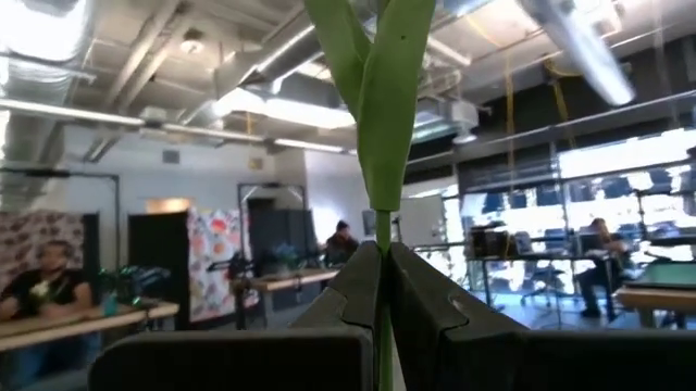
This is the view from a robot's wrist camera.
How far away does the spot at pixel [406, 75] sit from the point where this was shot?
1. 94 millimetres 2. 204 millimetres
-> 1.
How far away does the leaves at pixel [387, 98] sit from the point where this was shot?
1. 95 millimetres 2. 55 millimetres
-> 1.
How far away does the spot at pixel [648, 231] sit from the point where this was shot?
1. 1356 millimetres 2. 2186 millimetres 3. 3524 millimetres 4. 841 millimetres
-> 3.
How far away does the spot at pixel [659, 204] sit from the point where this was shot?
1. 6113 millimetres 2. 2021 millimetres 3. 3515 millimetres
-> 3.
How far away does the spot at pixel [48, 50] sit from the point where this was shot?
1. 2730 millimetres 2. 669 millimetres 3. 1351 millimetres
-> 1.
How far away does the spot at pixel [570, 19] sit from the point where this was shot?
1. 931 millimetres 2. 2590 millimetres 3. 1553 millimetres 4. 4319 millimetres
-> 2.
